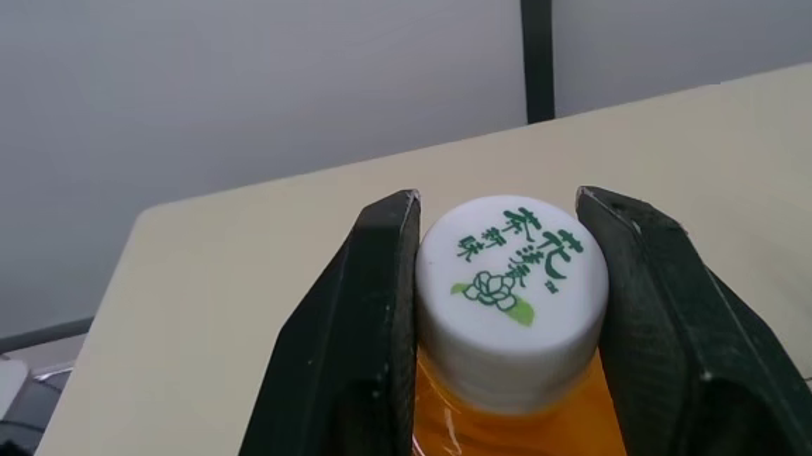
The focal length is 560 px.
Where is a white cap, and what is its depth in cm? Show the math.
Location: (511, 270)
Edge pixels: (512, 196), (512, 413)
Size in pixels = 413 − 196 = 217 px
Real size ≈ 3.2 cm
Depth = focal length × real size / size in pixels = 560 × 3.2 / 217 = 8.3 cm
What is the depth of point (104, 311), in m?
0.49
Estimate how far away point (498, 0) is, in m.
0.72
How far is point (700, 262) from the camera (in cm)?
6.9
